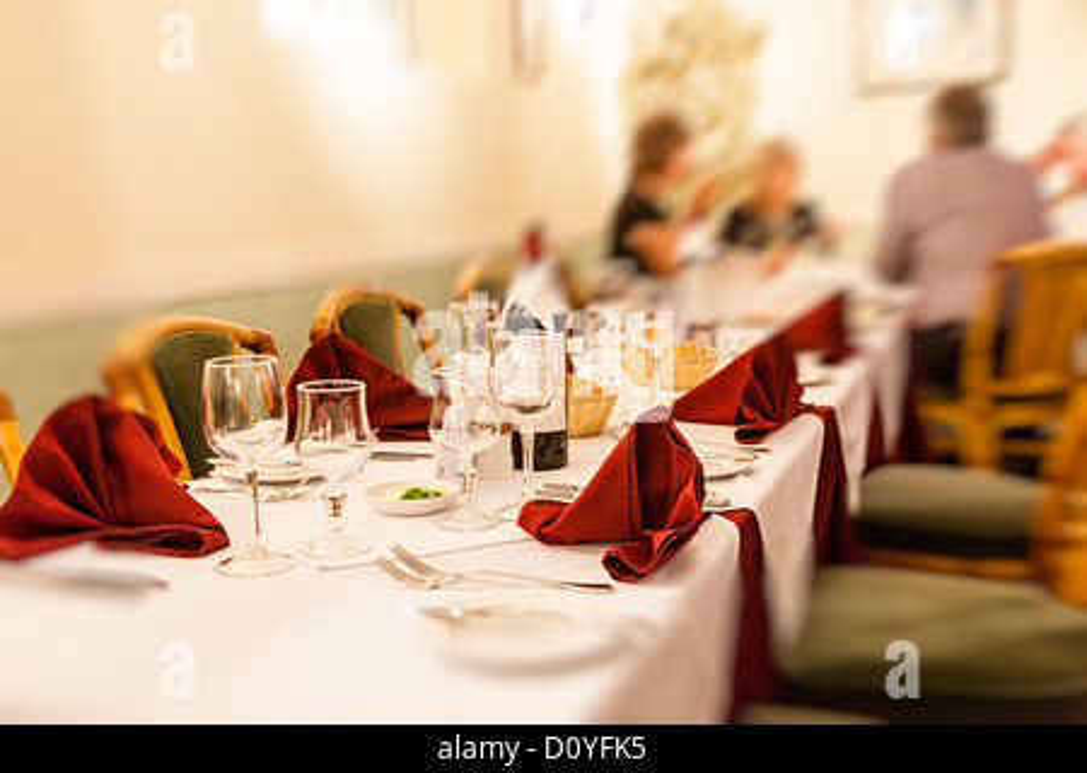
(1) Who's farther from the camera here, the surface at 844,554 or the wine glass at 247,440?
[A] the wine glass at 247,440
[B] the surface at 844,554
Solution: B
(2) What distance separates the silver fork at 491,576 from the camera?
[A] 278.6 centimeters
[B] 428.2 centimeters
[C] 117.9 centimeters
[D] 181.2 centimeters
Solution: C
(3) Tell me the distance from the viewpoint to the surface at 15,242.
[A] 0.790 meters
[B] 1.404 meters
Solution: B
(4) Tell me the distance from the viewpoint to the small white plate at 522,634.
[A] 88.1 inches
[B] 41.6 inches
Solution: B
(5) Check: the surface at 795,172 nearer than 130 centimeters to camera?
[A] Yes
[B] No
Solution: B
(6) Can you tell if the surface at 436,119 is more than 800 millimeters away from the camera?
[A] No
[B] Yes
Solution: B
